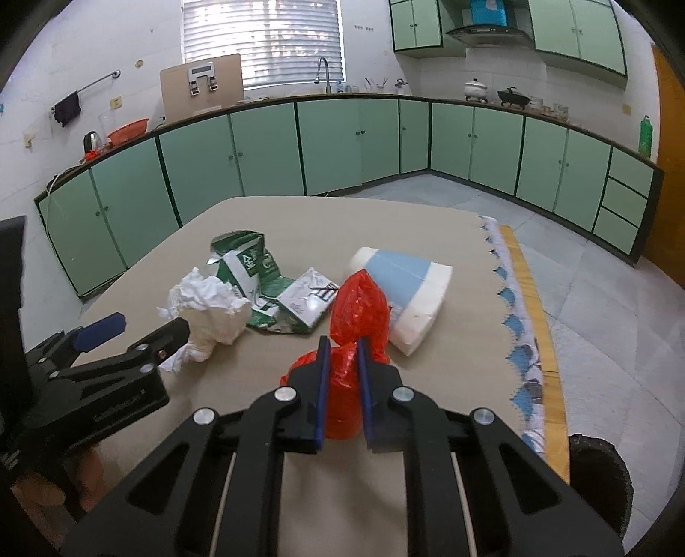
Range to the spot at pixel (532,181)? Around 1518 millimetres.
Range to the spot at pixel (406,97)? Around 1776 millimetres.
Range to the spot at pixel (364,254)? Around 204 millimetres.
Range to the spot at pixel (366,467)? Around 121 millimetres.
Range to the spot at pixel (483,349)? Around 177 millimetres.
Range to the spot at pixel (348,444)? Around 133 millimetres.
